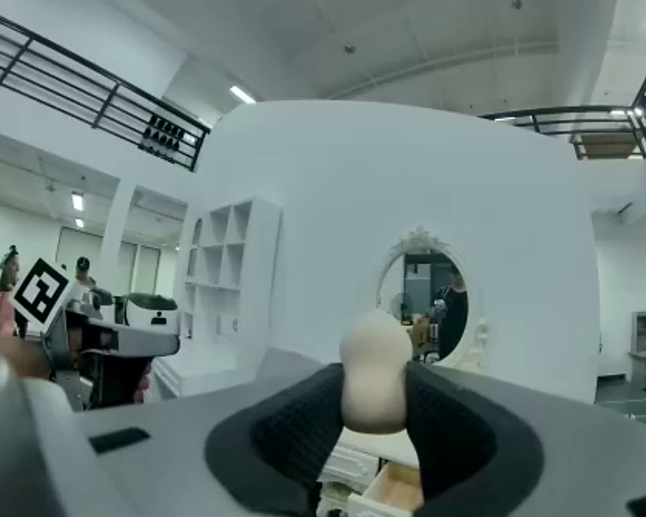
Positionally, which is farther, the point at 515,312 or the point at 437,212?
the point at 437,212

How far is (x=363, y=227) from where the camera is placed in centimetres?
128.1

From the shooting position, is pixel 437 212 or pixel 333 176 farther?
pixel 333 176

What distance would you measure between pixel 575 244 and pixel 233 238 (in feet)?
6.61

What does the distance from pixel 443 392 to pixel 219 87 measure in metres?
5.88

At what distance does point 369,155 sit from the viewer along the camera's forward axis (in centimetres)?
135.1

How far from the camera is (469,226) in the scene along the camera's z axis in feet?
3.01

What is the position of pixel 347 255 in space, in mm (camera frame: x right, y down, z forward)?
(139, -17, 1320)

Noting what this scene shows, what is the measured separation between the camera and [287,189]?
178.2 centimetres

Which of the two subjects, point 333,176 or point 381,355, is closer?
point 381,355

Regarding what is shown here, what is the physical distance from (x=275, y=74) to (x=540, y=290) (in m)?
5.84

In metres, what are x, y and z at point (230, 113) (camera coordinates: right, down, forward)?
(-1.418, -2.063, 3.056)

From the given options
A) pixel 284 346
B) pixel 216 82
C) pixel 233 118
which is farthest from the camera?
pixel 216 82

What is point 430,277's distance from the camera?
1.02 metres

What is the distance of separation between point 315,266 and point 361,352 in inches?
53.64

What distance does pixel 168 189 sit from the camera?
9.562 ft

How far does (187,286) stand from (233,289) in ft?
2.75

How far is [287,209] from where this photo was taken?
173.4 cm

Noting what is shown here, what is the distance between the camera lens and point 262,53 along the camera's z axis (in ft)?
12.97

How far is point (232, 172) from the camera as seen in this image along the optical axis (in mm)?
2446

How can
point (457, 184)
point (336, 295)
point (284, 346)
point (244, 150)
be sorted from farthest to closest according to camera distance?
point (244, 150) > point (284, 346) > point (336, 295) > point (457, 184)

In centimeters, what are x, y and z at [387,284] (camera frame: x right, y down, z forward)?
(32.8, 13.7, 115.1)

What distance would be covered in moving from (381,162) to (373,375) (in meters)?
1.37
